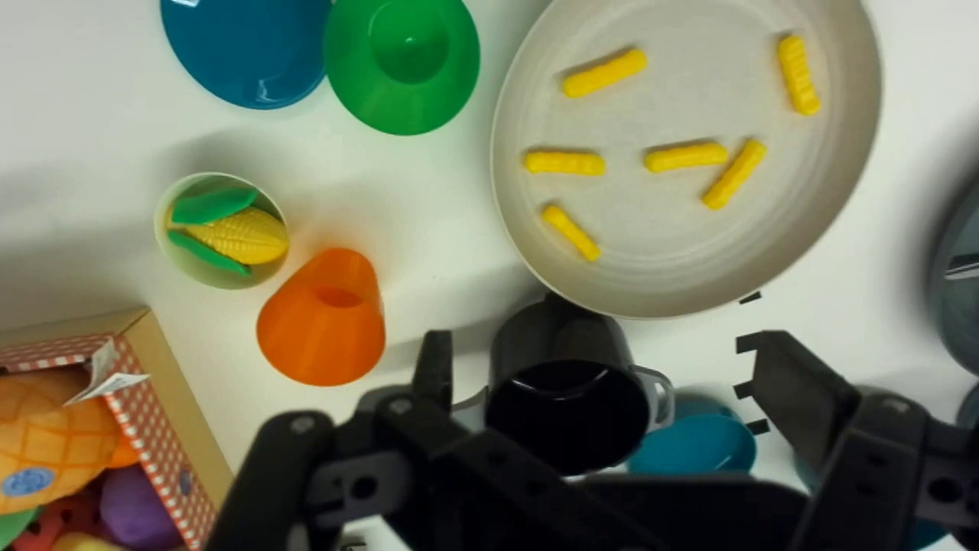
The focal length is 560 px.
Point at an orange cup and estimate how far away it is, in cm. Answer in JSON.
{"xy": [320, 330], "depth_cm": 34.0}
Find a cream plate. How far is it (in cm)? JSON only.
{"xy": [672, 244], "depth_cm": 41.3}
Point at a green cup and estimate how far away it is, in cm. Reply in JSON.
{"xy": [404, 77], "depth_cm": 28.3}
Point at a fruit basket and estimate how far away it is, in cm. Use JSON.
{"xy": [171, 445], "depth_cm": 39.3}
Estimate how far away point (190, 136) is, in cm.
36.1
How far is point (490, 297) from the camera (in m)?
0.426
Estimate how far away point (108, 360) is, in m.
0.341
